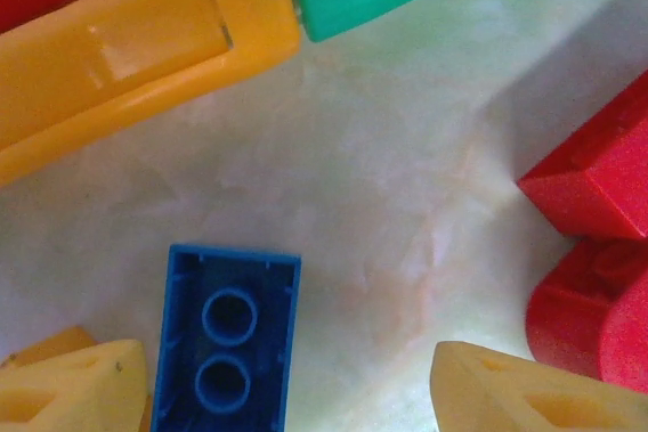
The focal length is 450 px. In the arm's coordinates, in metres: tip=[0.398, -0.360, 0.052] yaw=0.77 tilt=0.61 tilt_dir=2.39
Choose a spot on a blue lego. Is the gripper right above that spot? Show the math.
Blue lego: at (224, 350)
Where the gripper would land: (290, 321)
Offset right in the picture: about -0.017 m
Offset up in the picture: about -0.009 m
Picture right, in the arm's axes = (cos(yaw), sin(yaw)) = (cos(0.77), sin(0.77)) = (0.718, 0.696)
Picture up, in the arm's axes = (-sin(yaw), cos(yaw)) = (-0.696, 0.718)
Move = offset right * picture right + offset up * picture up = -0.017 * (0.718, 0.696) + (-0.009) * (-0.696, 0.718) = (-0.006, -0.018) m
Target = tip + move = (0.398, -0.360) + (-0.006, -0.018) = (0.392, -0.378) m
Distance to move = sqrt((-0.006)^2 + (-0.018)^2) = 0.019 m
Lined up (within 0.02 m)? 0.019 < 0.02, so yes
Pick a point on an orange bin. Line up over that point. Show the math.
Orange bin: at (90, 70)
Where the gripper would land: (290, 321)
Offset right in the picture: about -0.042 m
Offset up in the picture: about 0.055 m
Picture right, in the arm's axes = (cos(yaw), sin(yaw)) = (cos(0.77), sin(0.77)) = (0.718, 0.696)
Picture up, in the arm's axes = (-sin(yaw), cos(yaw)) = (-0.696, 0.718)
Move = offset right * picture right + offset up * picture up = -0.042 * (0.718, 0.696) + 0.055 * (-0.696, 0.718) = (-0.068, 0.010) m
Target = tip + move = (0.398, -0.360) + (-0.068, 0.010) = (0.330, -0.350) m
Distance to move = sqrt((-0.068)^2 + 0.010^2) = 0.069 m
Lined up already (within 0.02 m)? 0.069 >= 0.02, so no
